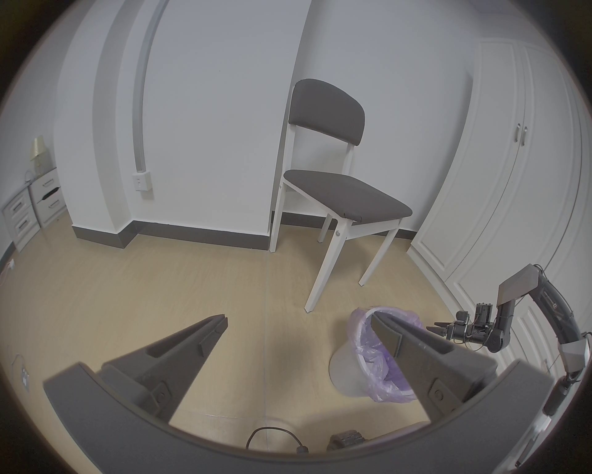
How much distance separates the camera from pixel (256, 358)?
It's roughly 16.4 in from the lens.
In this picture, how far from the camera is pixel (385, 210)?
16.0 in from the camera.
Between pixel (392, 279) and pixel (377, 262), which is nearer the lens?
That's pixel (377, 262).
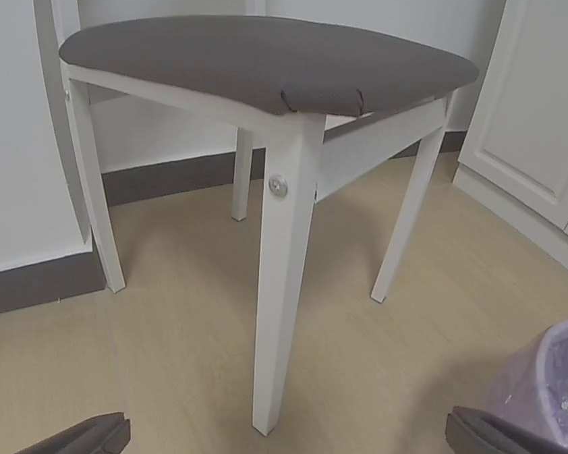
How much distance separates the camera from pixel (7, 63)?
It's roughly 13.7 in from the lens.
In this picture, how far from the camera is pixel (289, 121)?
7.3 in from the camera.
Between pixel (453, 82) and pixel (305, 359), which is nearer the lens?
That's pixel (453, 82).
